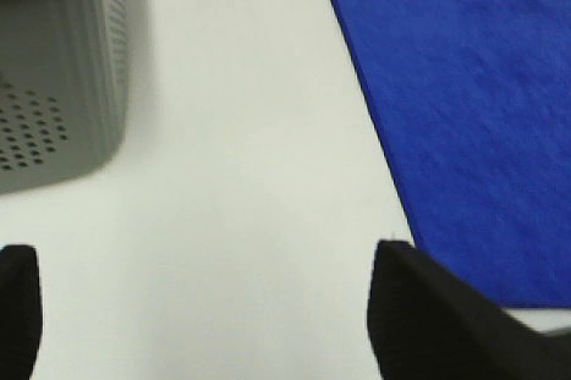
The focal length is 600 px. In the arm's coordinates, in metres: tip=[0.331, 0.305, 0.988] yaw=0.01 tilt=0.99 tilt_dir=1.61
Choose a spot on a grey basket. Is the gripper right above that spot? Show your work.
Grey basket: pixel (36, 117)
Going straight down, the gripper lands: below the picture
Offset right in the picture ≈ -0.106 m
Offset up in the picture ≈ 0.179 m
Picture right, in the arm's axes = (cos(yaw), sin(yaw)) = (cos(0.01), sin(0.01)) = (1.000, 0.010)
Picture up, in the arm's axes = (-sin(yaw), cos(yaw)) = (-0.010, 1.000)
Move = offset right × picture right + offset up × picture up = -0.106 × (1.000, 0.010) + 0.179 × (-0.010, 1.000) = (-0.108, 0.178) m
Target = tip + move = (0.331, 0.305) + (-0.108, 0.178) = (0.223, 0.483) m
Distance to move = √((-0.108)² + 0.178²) = 0.208 m
Lined up (within 0.02 m)? 0.208 ≥ 0.02, so no
